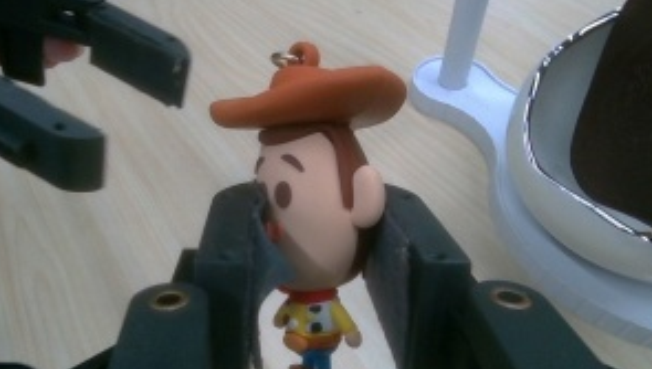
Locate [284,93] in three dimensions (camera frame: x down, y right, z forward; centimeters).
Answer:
(-1.5, -0.7, 7.7)

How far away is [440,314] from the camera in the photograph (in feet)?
0.229

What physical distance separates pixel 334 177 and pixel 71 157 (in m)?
0.086

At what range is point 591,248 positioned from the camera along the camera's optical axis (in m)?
0.232

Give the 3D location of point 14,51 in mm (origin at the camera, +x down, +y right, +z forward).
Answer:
(-57, -133, 191)

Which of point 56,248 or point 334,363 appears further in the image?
point 56,248

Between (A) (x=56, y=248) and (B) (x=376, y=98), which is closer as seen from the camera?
(B) (x=376, y=98)

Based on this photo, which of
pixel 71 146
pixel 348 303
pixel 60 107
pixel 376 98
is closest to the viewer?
pixel 376 98

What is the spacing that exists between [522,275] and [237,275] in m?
0.247

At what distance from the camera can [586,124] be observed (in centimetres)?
25.7

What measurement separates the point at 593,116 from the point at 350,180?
0.697 feet

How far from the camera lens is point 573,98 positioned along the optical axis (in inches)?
10.51

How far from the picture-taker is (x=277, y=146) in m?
0.085

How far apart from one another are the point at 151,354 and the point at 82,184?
0.107 meters

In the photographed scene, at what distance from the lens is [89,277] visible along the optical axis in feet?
0.874

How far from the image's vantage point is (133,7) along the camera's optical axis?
454mm

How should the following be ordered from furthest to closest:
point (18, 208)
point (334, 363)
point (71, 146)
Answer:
point (18, 208) > point (334, 363) > point (71, 146)

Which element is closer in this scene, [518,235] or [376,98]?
[376,98]

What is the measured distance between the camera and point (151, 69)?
0.166 metres

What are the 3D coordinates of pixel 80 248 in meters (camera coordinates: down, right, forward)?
(0.039, -0.150, 0.278)

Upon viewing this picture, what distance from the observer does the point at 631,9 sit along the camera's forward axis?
0.239m

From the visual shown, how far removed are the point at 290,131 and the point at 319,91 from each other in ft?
0.033

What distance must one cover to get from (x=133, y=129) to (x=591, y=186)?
29.0 cm
